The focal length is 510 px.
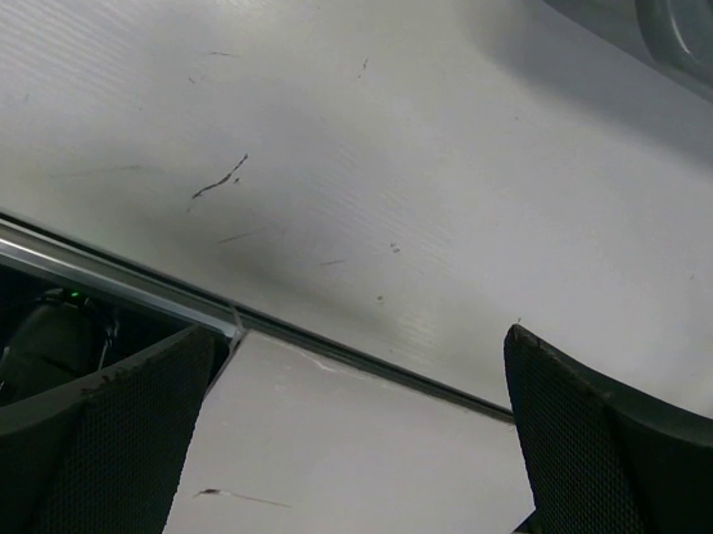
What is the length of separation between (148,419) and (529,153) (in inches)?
12.04

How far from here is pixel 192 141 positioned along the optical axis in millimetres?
280

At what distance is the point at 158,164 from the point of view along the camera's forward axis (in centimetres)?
28.1

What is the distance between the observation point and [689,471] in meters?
0.058

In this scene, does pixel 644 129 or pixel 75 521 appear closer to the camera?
pixel 75 521

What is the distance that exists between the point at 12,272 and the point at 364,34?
23.4cm

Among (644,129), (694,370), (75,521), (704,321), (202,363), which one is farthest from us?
(694,370)

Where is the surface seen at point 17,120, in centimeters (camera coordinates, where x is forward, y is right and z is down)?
(25.3, -16.7, -7.2)

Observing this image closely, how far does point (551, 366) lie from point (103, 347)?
0.263 meters

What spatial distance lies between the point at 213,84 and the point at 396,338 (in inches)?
8.58

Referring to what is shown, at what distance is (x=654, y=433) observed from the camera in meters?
0.069

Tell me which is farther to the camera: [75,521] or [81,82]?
[81,82]

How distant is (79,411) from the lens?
0.278 feet

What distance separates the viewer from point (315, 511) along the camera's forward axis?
0.447 meters

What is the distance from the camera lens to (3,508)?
6.7 cm

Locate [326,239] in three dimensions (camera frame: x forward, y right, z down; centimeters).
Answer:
(33.0, -1.9, -1.8)

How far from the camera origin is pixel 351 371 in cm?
38.2

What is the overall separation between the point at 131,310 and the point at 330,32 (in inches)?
7.90

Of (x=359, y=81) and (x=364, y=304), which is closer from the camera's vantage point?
(x=359, y=81)

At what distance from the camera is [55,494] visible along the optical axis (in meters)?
0.078

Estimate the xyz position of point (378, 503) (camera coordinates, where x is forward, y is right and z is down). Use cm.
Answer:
(46.7, 2.1, 22.2)

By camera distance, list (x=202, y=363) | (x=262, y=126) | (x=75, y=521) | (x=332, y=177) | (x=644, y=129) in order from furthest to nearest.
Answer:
(x=644, y=129) > (x=332, y=177) > (x=262, y=126) > (x=202, y=363) > (x=75, y=521)

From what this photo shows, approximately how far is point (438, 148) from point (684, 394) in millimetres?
438
